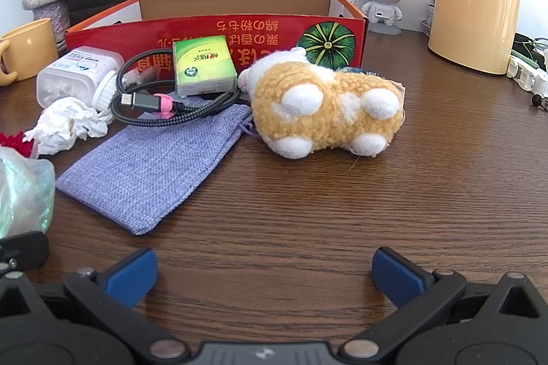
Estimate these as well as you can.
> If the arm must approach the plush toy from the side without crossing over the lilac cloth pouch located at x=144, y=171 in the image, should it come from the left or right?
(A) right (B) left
A
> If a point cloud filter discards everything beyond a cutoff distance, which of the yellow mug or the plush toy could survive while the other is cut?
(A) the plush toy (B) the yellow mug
A
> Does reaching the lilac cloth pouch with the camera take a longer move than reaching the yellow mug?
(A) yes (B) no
B
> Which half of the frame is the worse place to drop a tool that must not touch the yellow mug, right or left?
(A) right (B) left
B
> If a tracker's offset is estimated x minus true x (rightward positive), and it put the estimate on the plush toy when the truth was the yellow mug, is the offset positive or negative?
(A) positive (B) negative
A
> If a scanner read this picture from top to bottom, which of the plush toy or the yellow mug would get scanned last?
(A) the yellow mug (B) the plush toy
B
